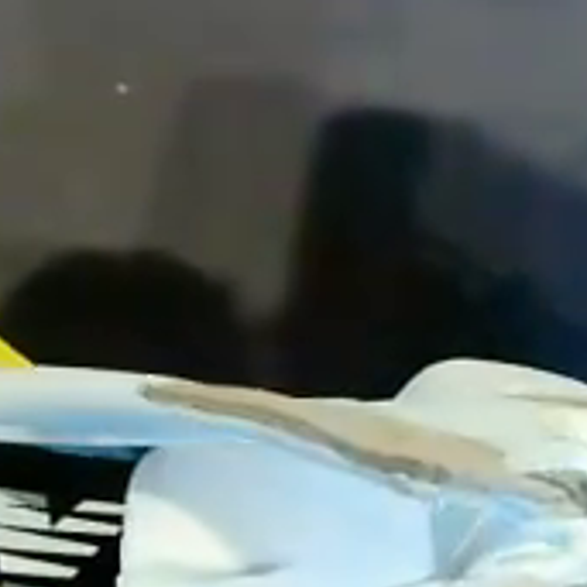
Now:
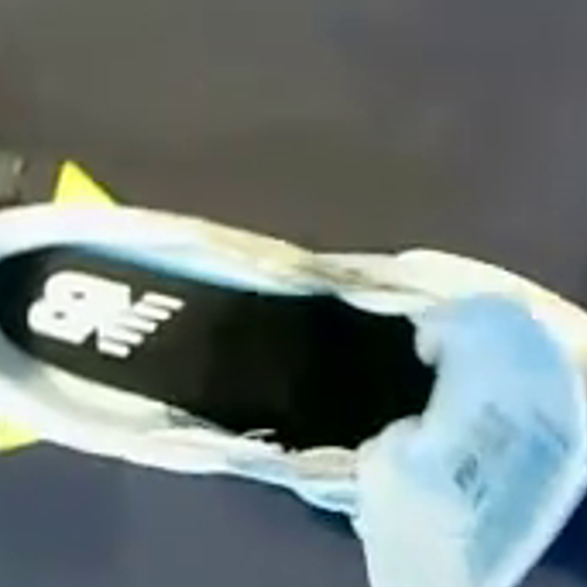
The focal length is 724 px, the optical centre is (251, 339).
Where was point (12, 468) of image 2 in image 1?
out of view
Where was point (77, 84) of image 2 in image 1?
out of view
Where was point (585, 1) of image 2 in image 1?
out of view
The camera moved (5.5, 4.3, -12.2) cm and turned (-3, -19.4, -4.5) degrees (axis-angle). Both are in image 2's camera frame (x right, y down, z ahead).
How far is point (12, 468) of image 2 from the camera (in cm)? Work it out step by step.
In image 1: out of view, so can't triangulate
Depth ≈ 33.2 cm
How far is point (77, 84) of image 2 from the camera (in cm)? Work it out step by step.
In image 1: out of view, so can't triangulate
Depth ≈ 32.4 cm
